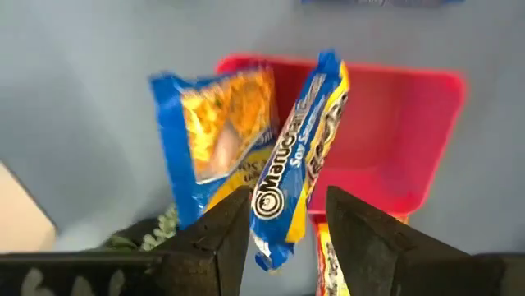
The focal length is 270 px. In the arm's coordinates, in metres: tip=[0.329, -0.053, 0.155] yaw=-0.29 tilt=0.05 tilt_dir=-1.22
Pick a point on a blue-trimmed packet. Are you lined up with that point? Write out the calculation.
Blue-trimmed packet: pixel (292, 168)
Going straight down, the gripper lands at: (283, 170)
Gap right in the picture ≈ 0.004 m
Gap up in the picture ≈ 0.000 m
Picture right, in the arm's axes = (cos(yaw), sin(yaw)) = (cos(-0.29), sin(-0.29)) = (0.958, -0.286)
Picture up, in the arm's axes = (-sin(yaw), cos(yaw)) = (0.286, 0.958)
Move = gap right × picture right + gap up × picture up = 0.004 × (0.958, -0.286) + 0.000 × (0.286, 0.958) = (0.004, -0.001) m
New position = tip + move = (0.329, -0.053) + (0.004, -0.001) = (0.333, -0.054) m
Length of the move = √(0.004² + (-0.001)²) = 0.004 m
Lined up (within 0.02 m)? 0.004 < 0.02, so yes
